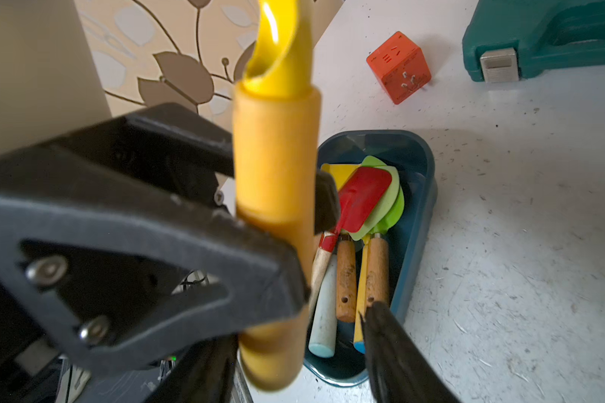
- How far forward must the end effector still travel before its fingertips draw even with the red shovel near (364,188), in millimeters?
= 205
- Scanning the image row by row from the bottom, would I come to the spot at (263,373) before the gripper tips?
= yes
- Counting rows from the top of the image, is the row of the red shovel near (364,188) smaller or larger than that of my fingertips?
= smaller
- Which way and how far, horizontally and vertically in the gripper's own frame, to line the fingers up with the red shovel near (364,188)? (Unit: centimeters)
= 8.0 to the right, then 6.0 down
